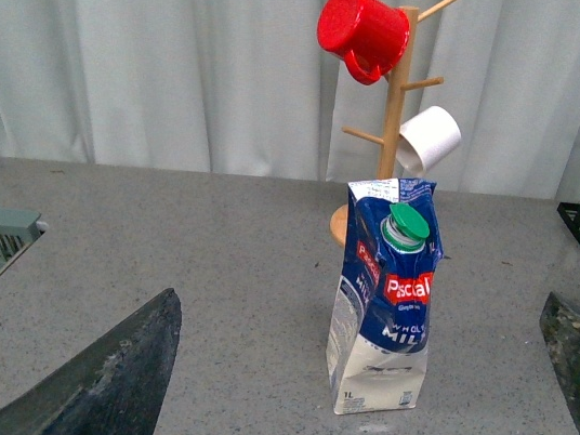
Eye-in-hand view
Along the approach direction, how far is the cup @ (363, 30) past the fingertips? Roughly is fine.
371 mm.

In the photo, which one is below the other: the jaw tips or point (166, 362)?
Point (166, 362).

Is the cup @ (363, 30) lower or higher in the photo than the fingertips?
Higher.

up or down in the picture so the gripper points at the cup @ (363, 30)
Up.

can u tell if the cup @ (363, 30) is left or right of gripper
Right.

